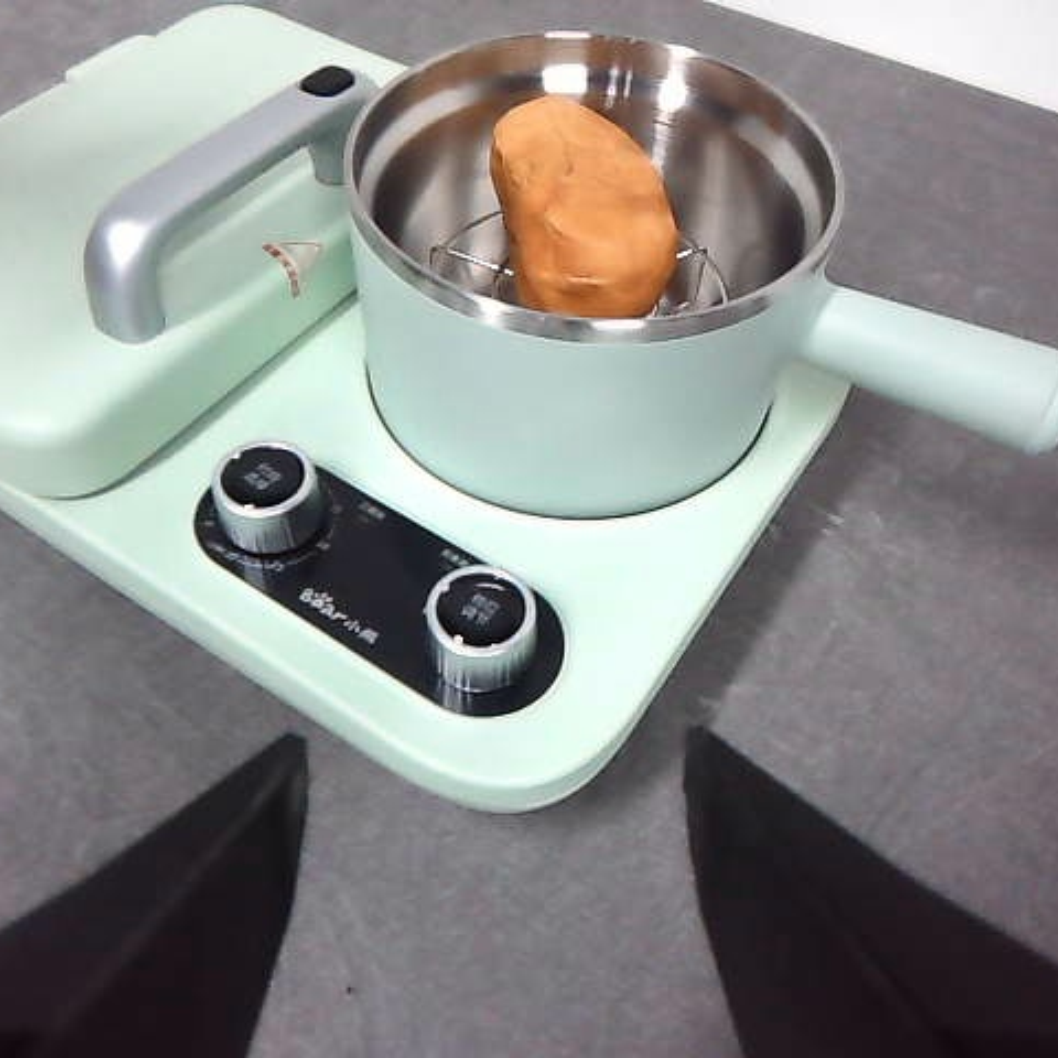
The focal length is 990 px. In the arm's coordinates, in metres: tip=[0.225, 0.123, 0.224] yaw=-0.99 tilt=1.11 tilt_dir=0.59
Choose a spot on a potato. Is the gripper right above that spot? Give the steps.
Potato: pixel (580, 203)
Where the gripper would land: below the picture
Error right in the picture ~ 0.026 m
Error up in the picture ~ 0.226 m
Picture right, in the arm's axes = (cos(yaw), sin(yaw)) = (cos(-0.99), sin(-0.99)) = (0.549, -0.836)
Picture up, in the arm's axes = (-sin(yaw), cos(yaw)) = (0.836, 0.549)
Move = error right * picture right + error up * picture up = 0.026 * (0.549, -0.836) + 0.226 * (0.836, 0.549) = (0.203, 0.102) m
Goal = tip + move = (0.225, 0.123) + (0.203, 0.102) = (0.428, 0.225) m
Length of the move = sqrt(0.203**2 + 0.102**2) = 0.227 m
Lined up (within 0.02 m)? 0.227 >= 0.02, so no
